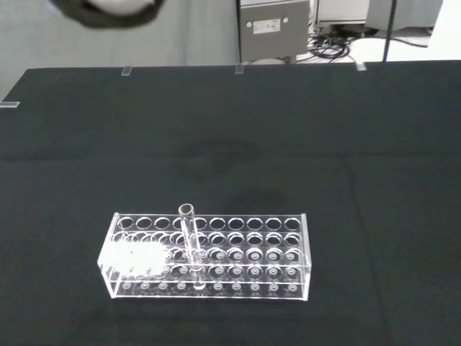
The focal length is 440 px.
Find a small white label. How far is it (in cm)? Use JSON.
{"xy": [263, 24], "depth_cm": 202.7}
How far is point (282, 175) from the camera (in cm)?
72.9
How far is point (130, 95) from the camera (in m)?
0.936
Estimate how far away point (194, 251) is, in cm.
52.0
